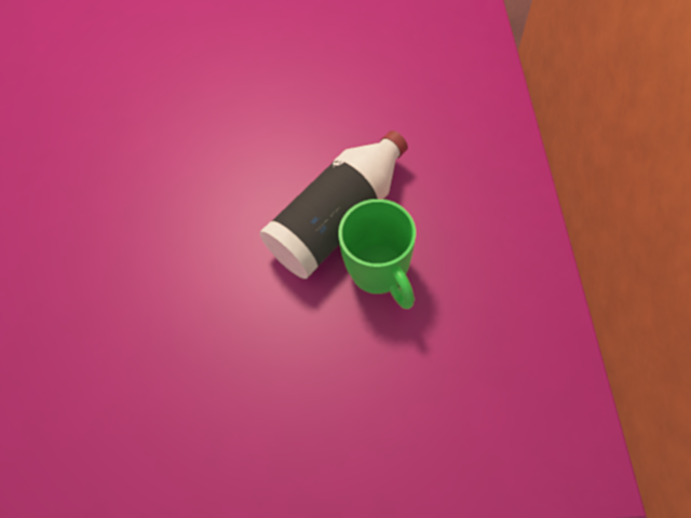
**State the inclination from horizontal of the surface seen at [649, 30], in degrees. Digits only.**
90

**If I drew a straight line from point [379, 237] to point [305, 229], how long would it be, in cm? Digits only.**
9

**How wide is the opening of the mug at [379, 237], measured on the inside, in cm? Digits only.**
7

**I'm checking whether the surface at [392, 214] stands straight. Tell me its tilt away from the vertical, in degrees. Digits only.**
1

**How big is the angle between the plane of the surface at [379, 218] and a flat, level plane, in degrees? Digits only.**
87

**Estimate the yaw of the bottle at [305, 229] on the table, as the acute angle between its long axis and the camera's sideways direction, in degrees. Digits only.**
49

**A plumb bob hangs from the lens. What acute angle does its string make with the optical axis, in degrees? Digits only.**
26

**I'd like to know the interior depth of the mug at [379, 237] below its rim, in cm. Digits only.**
8

